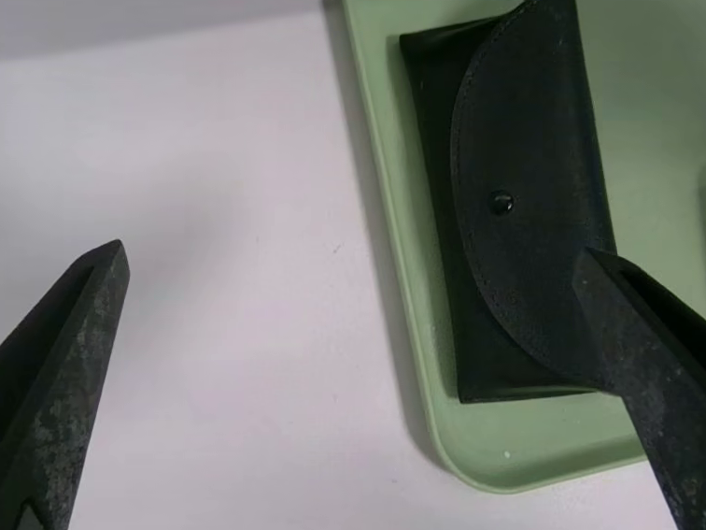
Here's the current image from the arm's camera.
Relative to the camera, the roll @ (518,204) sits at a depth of 9.7 inches.
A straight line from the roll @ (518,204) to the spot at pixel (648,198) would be 3.5 inches long.
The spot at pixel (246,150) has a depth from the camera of 10.3 inches.
